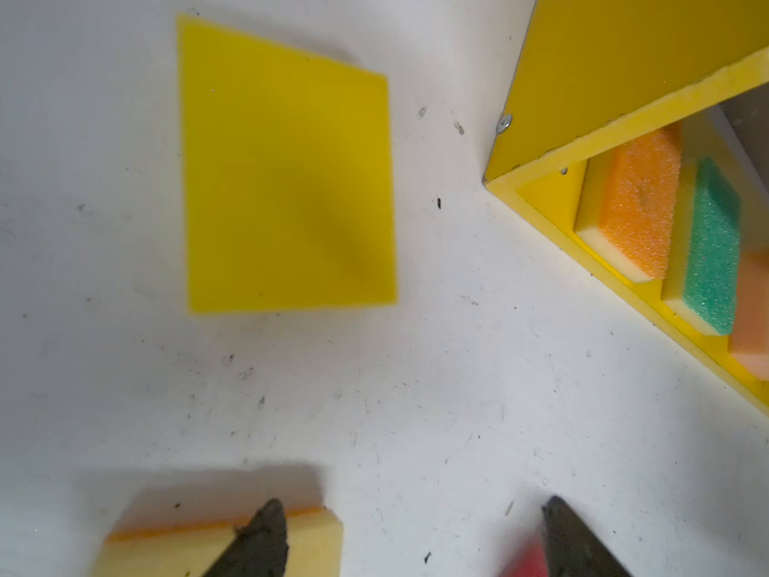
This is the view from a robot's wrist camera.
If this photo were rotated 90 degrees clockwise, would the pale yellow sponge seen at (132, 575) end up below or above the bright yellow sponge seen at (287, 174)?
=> above
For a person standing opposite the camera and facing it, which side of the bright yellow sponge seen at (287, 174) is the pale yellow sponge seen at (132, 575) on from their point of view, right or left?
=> right
